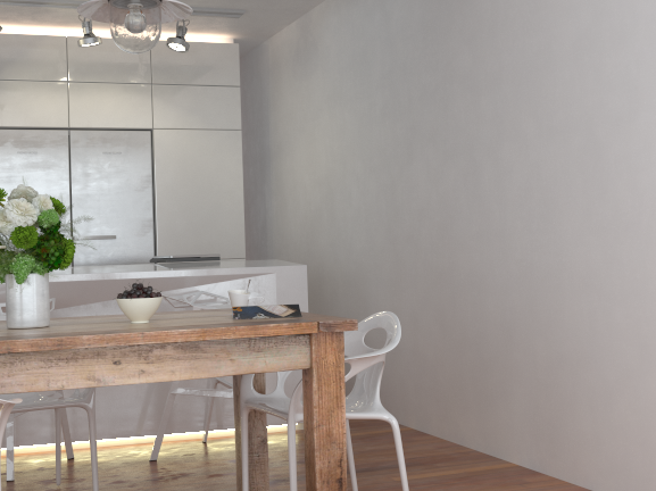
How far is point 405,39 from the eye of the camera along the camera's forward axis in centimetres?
522

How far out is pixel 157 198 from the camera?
22.7 ft

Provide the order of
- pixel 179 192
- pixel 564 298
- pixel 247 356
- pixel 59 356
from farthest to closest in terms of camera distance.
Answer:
pixel 179 192 > pixel 564 298 > pixel 247 356 > pixel 59 356

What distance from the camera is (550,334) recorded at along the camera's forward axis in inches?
160

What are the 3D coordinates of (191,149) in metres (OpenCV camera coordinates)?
(-0.95, -0.67, 7.02)

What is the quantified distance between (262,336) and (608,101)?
1.61 meters

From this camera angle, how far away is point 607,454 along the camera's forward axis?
3743 mm

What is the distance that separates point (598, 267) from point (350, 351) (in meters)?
0.97

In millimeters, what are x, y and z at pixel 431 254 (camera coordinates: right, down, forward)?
(515, 42, 5021)

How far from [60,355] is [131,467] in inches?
75.5

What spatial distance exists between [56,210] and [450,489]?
6.10 feet

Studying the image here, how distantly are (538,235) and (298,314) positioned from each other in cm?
133

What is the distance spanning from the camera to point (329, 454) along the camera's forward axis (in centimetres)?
301

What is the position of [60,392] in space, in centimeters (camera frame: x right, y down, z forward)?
(-124, 68, 467)

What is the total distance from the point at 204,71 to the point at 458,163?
2892mm

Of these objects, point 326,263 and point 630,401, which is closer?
point 630,401

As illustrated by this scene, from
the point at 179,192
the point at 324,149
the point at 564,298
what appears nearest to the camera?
the point at 564,298

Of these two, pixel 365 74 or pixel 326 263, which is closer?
pixel 365 74

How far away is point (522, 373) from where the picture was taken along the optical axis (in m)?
4.27

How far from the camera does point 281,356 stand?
2.98m

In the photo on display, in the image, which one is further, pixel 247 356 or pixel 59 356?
pixel 247 356

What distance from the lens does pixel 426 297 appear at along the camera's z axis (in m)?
5.08

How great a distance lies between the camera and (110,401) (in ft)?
16.3
